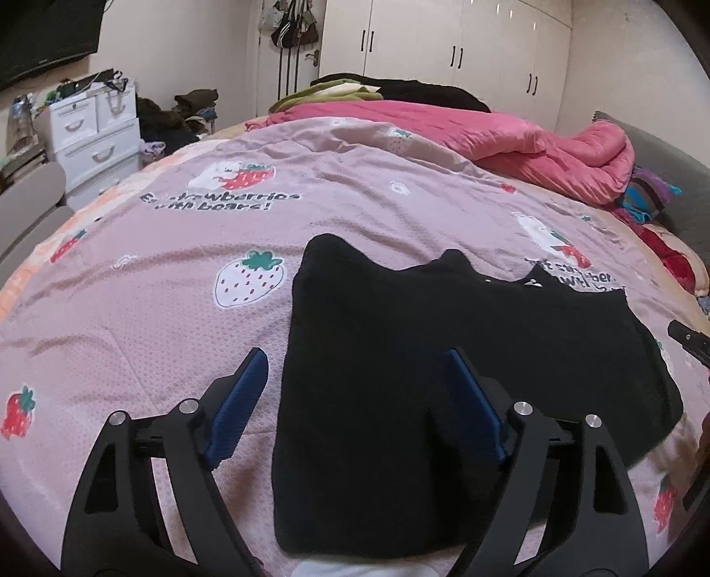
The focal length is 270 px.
> Depth reading at the bed located at column 400, row 209? No need to be exact. Reply in plain English.
Looks like 34 centimetres.
> Estimate the distance from the camera to the point at column 300, row 64. No need to be exact. Reply in plain English.
Depth: 220 centimetres.
> What is the distance between the bed located at column 400, row 209 and the shirt located at column 400, row 355, measured point to point? No need to be exact. Reply in plain English.
The distance is about 22 centimetres.
